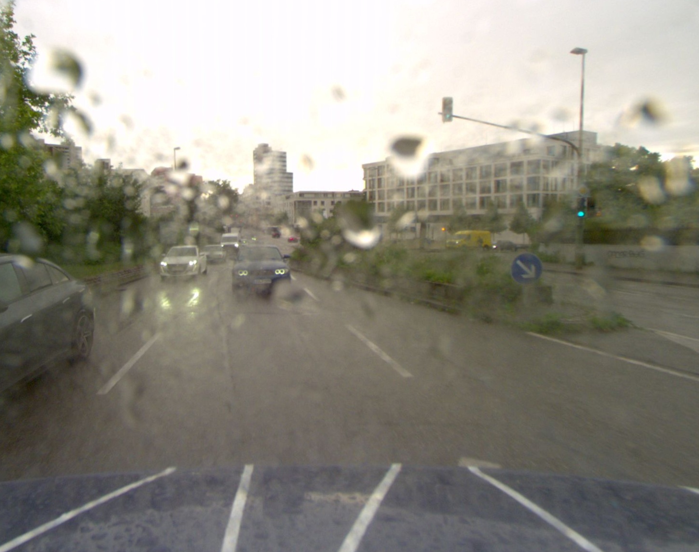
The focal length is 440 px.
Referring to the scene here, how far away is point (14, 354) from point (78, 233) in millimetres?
16922

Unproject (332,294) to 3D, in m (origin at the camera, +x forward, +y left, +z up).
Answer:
(13.14, 0.64, -0.53)

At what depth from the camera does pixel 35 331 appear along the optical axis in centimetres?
399

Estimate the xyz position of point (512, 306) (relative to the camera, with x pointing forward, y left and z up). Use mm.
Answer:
(8983, -2818, -525)

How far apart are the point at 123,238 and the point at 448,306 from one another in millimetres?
20395

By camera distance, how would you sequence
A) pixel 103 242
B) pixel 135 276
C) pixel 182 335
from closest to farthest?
pixel 182 335
pixel 135 276
pixel 103 242

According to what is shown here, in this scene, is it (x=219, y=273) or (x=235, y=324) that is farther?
(x=219, y=273)

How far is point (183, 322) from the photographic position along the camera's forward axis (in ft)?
28.1

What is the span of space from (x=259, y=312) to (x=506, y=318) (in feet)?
16.0

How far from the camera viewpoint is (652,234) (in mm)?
20261

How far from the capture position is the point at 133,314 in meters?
9.51

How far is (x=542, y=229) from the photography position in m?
32.4

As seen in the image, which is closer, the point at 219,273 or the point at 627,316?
the point at 627,316

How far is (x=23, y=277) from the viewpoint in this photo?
13.7 feet

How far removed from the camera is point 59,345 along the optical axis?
4.50 m

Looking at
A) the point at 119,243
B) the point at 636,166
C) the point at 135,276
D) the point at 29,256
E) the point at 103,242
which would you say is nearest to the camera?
the point at 29,256

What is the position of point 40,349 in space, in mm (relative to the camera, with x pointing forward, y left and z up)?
(4072, 3273, -798)

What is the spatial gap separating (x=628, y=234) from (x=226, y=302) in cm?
1785

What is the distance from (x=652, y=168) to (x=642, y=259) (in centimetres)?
3452

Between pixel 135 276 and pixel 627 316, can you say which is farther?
pixel 135 276

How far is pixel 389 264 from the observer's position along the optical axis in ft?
46.3

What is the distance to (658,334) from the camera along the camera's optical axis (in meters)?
8.26

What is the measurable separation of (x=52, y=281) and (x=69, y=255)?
13.9 metres
